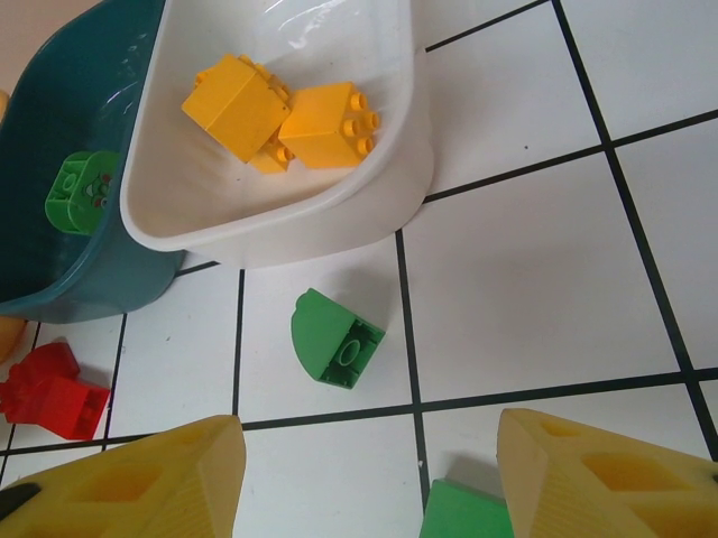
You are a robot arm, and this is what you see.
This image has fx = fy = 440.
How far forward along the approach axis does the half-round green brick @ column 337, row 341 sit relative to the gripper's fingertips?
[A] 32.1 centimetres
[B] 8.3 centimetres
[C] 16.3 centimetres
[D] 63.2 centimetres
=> [B] 8.3 centimetres
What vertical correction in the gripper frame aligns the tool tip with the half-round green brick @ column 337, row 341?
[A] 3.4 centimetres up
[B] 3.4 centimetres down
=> [B] 3.4 centimetres down
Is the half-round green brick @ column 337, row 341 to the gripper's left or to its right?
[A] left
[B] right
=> [A] left
